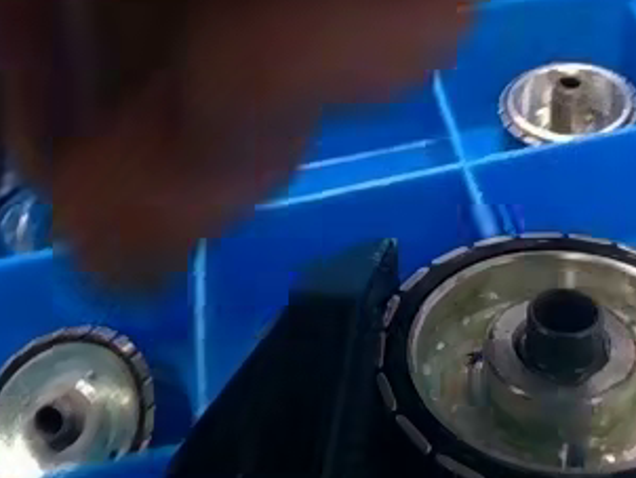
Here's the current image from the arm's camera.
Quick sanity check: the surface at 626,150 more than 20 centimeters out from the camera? no
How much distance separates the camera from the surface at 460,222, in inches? 6.8 inches
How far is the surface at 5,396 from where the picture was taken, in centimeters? 16.1 centimeters
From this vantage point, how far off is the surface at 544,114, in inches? 7.7 inches
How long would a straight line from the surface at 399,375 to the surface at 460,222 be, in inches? 4.0 inches
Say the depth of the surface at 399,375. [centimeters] 7.7 centimeters
